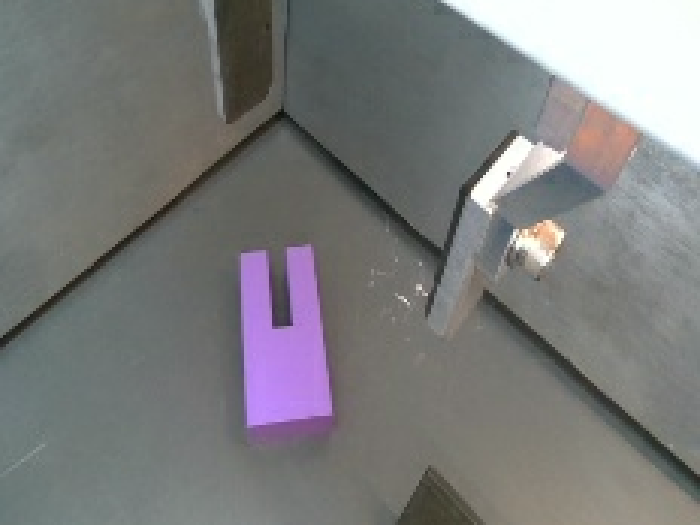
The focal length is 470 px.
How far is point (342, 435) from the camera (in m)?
0.296
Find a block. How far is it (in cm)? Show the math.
Pixel: (285, 366)
Endpoints: (245, 347), (320, 339)
Size in the image = √((320 − 245)² + (347 − 339)²) = 75 px
Physical size ≈ 4.8 cm
Distance = focal length × physical size / size in the image = 470 × 4.8 / 75 = 30.1 cm
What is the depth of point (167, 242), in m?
0.368
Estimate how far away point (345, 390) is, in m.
0.310
